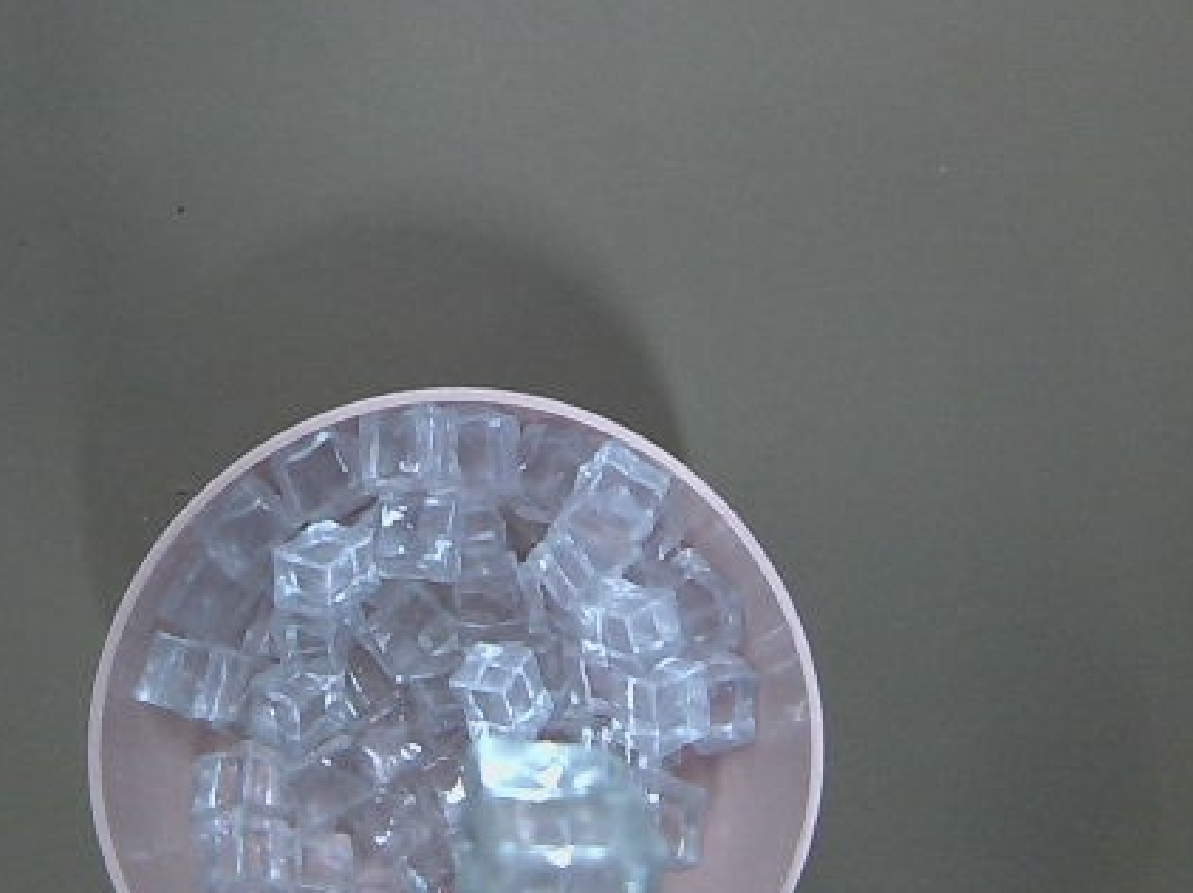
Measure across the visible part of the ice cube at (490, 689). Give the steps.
Actual size ≈ 2.7 cm
Opposite edges: (453, 689), (544, 689)
Size in the image = 544 - 453 = 91 px
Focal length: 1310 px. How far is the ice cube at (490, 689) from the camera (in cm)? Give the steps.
Depth = focal length × actual size / size in the image = 1310 × 2.7 / 91 = 38.9 cm
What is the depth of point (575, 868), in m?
0.15
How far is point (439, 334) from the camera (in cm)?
44.1
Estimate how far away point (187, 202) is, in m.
0.44
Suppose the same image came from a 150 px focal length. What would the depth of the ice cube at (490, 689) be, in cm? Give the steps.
Depth = focal length × actual size / size in the image = 150 × 2.7 / 91 = 4.5 cm
